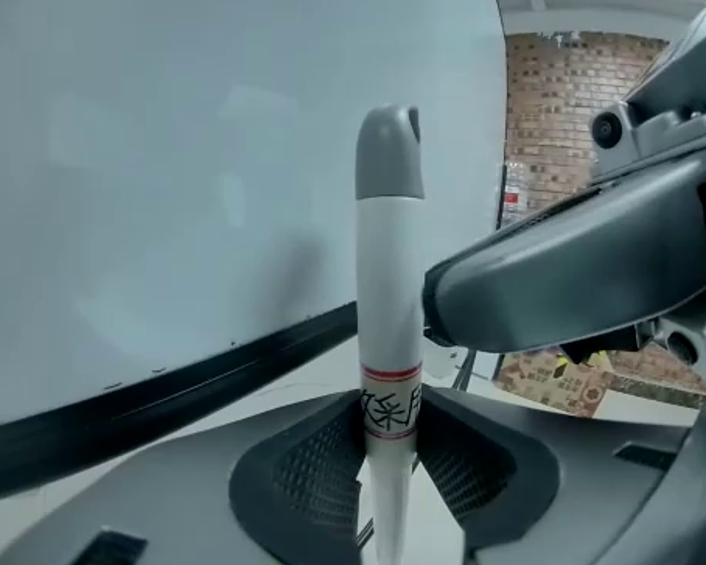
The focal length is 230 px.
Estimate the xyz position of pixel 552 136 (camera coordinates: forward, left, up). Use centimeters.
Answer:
(98.8, -123.4, 91.9)

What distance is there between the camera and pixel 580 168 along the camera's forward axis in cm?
92.2

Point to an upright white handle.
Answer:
[389,329]

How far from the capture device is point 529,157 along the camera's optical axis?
112.8 centimetres

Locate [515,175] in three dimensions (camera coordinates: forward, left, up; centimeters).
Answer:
(101.3, -87.6, 58.5)

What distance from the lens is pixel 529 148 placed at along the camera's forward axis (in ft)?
3.649

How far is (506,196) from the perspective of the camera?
3.422 feet

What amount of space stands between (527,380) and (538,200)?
3.629ft

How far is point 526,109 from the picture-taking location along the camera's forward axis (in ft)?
3.449

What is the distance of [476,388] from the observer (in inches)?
46.08

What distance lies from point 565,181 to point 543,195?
167mm

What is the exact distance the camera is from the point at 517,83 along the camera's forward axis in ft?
3.389

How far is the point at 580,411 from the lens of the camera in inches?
32.41

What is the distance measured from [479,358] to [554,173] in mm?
1257
